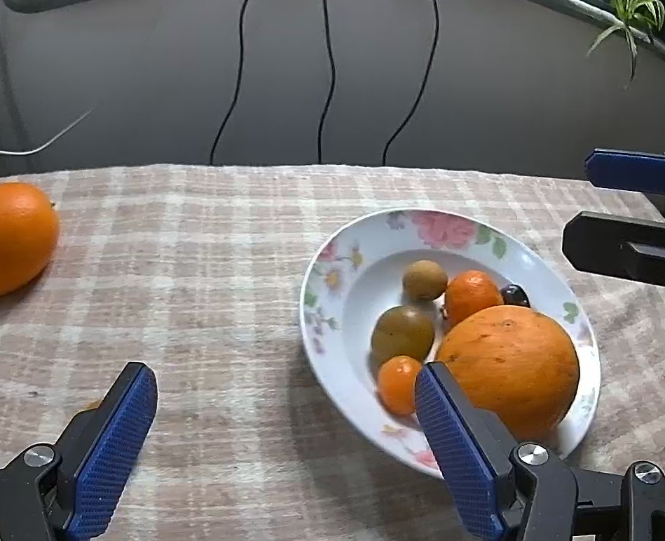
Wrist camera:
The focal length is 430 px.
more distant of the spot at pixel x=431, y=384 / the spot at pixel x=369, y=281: The spot at pixel x=369, y=281.
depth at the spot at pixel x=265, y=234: 28.6 cm.
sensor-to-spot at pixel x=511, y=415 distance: 15.7 cm.
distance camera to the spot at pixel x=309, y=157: 49.9 cm.
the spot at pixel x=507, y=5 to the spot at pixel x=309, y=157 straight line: 30.5 cm.
